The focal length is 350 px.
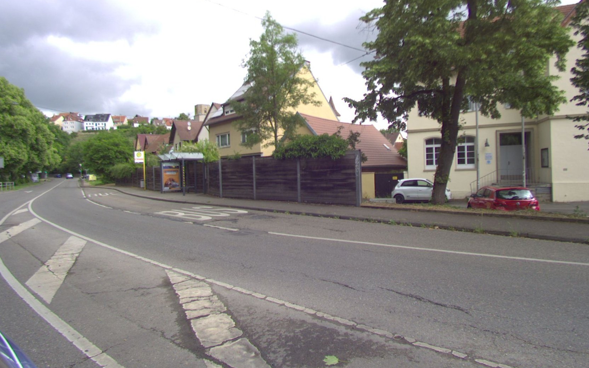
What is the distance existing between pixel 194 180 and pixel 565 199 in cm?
2218

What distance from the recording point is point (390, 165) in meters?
31.9

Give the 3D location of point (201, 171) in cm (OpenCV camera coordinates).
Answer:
(-641, -82, 2416)

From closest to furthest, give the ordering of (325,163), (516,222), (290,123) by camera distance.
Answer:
(516,222) < (325,163) < (290,123)

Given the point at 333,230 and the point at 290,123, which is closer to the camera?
the point at 333,230

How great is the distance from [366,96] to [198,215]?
859cm

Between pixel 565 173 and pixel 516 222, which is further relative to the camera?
pixel 565 173

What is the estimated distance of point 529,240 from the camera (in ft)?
24.5

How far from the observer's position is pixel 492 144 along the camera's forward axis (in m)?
22.8

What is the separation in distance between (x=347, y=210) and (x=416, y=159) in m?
13.9

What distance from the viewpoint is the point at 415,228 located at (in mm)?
9143

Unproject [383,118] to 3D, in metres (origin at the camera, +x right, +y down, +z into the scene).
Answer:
(4.03, -2.92, 16.06)

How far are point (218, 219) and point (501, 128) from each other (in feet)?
63.9

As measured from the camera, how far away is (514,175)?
23234 mm

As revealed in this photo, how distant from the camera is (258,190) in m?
17.1

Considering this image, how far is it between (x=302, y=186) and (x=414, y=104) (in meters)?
5.64

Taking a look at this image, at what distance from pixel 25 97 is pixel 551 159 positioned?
71572 millimetres

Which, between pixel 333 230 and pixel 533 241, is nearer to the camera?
pixel 533 241

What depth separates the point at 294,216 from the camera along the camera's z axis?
39.6ft

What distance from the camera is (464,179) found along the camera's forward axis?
23.5m

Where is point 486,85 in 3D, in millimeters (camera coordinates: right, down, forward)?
(7606, -3793, 14016)

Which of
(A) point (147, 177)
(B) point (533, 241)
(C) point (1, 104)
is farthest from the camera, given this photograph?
(C) point (1, 104)

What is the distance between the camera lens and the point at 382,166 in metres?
30.5
